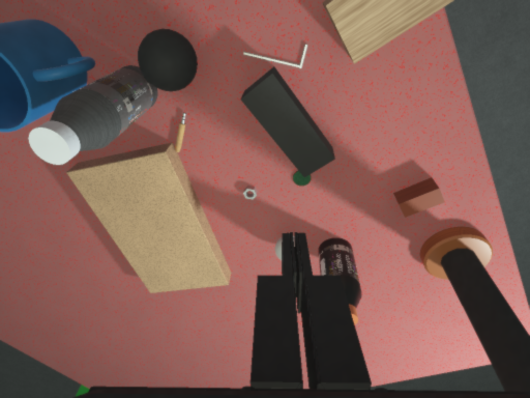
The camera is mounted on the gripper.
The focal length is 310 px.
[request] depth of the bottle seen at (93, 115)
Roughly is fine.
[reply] 25 centimeters
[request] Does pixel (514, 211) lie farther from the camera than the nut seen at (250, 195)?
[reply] Yes
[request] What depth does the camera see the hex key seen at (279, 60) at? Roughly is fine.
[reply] 32 centimeters
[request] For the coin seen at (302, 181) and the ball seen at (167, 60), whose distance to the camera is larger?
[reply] The coin
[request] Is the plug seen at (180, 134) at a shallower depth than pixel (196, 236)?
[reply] Yes
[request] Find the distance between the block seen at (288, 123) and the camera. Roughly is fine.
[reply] 33 centimeters
